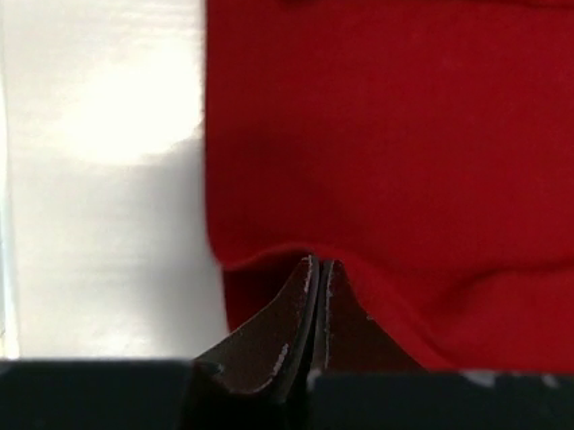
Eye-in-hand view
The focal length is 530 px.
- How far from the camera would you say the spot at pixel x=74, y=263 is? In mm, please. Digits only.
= 218
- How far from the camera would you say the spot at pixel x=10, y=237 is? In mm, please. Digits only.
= 213
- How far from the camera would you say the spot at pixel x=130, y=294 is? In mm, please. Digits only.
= 223
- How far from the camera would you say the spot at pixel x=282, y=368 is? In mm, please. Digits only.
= 75
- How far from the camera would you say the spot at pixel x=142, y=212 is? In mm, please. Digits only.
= 220
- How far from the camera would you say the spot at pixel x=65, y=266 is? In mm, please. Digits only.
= 218
